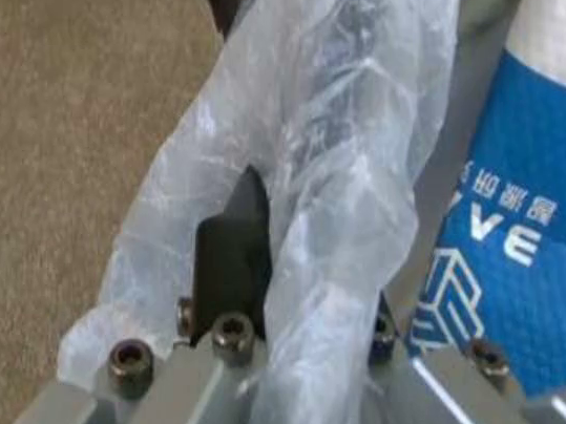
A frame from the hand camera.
The distance from the camera to the crinkled liner @ (338, 145) is 0.11 m.
In this image, the depth of the spot at (25, 363) is roughly 0.36 m.
The spot at (358, 33) appears at a camera distance of 0.11 m.
Looking through the camera, the spot at (544, 330) is about 0.15 m away.
The depth at the spot at (153, 33) is 0.47 m.
